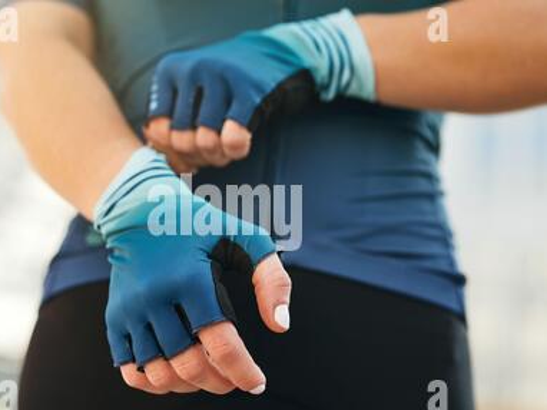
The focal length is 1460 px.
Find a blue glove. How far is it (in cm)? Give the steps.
Position in the image: (264, 73)
Edges: (149, 99), (367, 50)
Apparent span = √((367 − 149)² + (99 − 50)²) = 223 px
Physical span ≈ 15.9 cm
Distance = focal length × physical span ÷ apparent span = 1460 × 15.9 ÷ 223 = 104.1 cm
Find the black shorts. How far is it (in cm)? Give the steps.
Position in the image: (302, 367)
Edges: (23, 376), (466, 359)
Apparent span = √((466 − 23)² + (376 − 359)²) = 443 px
Physical span ≈ 31.9 cm
Distance = focal length × physical span ÷ apparent span = 1460 × 31.9 ÷ 443 = 105.1 cm
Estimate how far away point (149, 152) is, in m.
1.03
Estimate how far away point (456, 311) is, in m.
1.08
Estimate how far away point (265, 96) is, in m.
1.03
